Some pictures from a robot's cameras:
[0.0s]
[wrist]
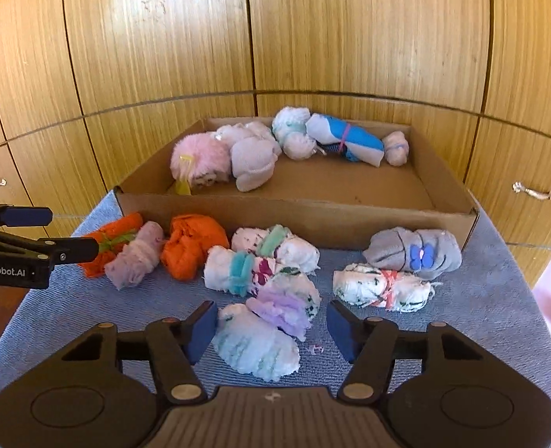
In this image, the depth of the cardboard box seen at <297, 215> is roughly 202 millimeters.
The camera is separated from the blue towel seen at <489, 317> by 150 millimeters.
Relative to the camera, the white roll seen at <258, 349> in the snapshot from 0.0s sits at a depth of 116 millimeters.
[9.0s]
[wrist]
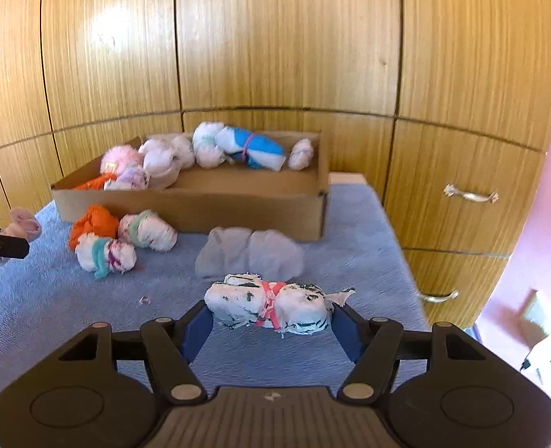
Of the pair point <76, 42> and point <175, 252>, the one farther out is point <76, 42>.
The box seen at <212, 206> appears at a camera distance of 234 millimeters.
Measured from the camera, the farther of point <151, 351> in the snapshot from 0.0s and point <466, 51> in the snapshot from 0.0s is point <466, 51> in the snapshot from 0.0s.
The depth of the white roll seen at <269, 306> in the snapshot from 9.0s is 120 millimeters.
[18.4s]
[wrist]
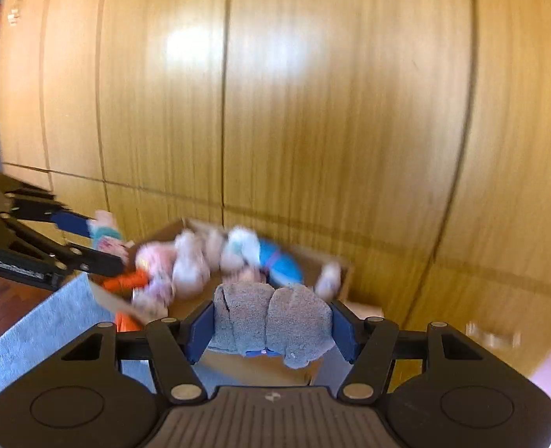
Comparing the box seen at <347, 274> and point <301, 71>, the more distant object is the box seen at <347, 274>.
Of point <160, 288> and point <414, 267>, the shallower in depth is point <160, 288>.
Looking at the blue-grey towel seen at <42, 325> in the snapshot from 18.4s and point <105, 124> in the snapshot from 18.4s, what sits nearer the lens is the blue-grey towel seen at <42, 325> in the snapshot from 18.4s.
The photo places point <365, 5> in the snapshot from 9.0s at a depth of 294 millimeters.
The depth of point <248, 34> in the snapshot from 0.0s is 319 millimeters.
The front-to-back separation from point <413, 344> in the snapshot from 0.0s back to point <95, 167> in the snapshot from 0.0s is 396 millimeters.
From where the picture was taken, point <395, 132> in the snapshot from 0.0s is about 336 millimeters away.
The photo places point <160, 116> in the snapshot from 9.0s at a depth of 413 millimeters.
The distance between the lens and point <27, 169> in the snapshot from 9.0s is 500 millimeters.
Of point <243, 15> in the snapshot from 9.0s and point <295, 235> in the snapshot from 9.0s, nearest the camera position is point <295, 235> in the snapshot from 9.0s.
